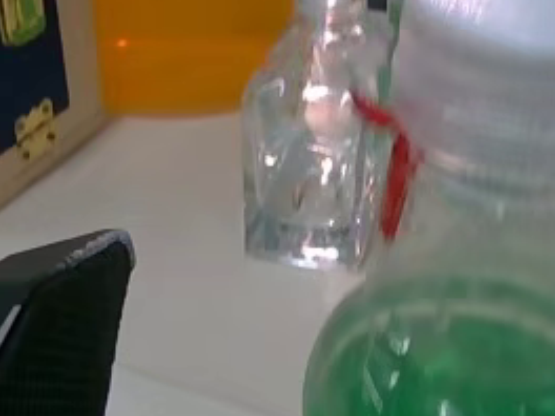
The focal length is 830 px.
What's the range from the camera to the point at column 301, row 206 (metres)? ~0.344 m.
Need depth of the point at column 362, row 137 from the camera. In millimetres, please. ~341 mm.
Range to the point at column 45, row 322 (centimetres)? ~7.6 cm.
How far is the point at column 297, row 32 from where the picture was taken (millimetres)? ~344 mm.
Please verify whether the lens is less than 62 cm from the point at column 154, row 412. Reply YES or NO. YES.
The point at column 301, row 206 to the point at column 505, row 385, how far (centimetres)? ~22.6 cm.
